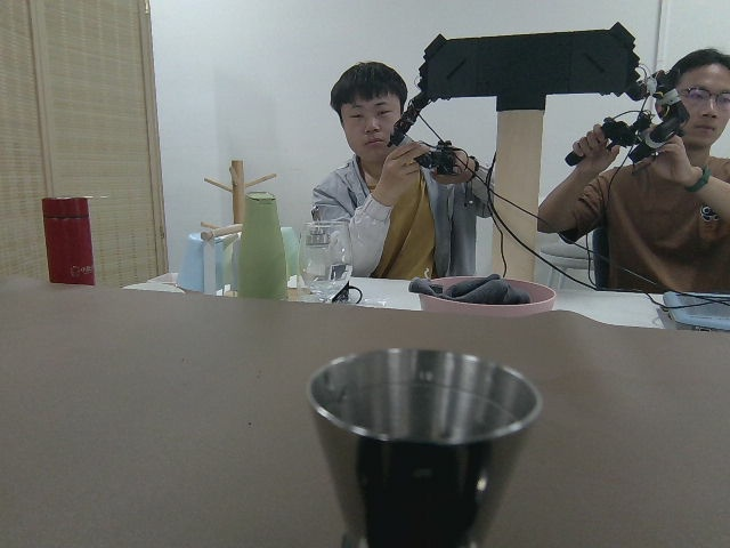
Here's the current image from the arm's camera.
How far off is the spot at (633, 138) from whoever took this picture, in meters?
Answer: It's roughly 1.130 meters from the lens.
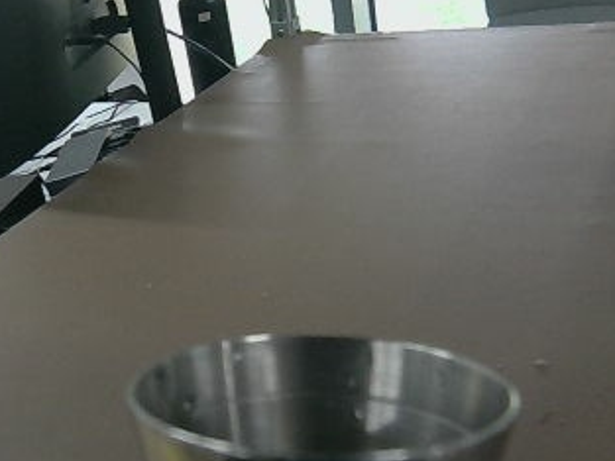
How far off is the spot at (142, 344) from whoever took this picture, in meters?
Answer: It's roughly 0.606 meters from the lens.
